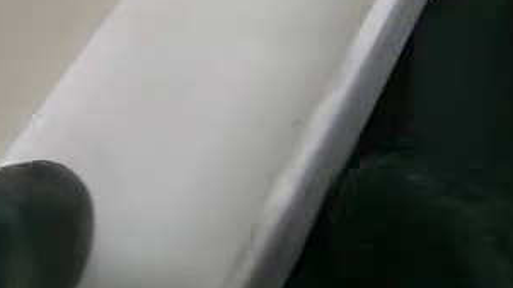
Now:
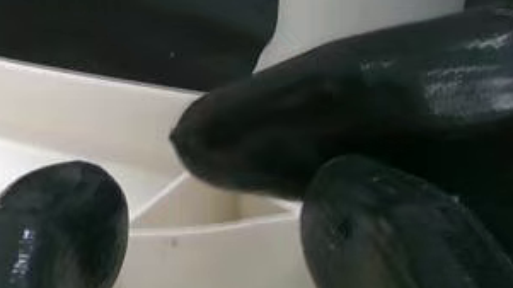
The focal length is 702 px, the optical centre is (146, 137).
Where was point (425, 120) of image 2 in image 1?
moved
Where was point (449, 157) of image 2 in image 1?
moved
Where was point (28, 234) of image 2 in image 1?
on the gripper
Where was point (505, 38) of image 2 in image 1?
moved
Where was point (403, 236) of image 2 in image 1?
on the gripper
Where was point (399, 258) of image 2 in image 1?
on the gripper
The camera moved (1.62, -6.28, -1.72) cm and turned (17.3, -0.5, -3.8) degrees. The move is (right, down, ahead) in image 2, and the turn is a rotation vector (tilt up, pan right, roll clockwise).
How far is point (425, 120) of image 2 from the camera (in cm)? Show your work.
Match in image 1: it moved, so can't triangulate
Depth by eye ≈ 8.9 cm
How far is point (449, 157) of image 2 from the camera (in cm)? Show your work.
Match in image 1: it moved, so can't triangulate
Depth by eye ≈ 9.0 cm
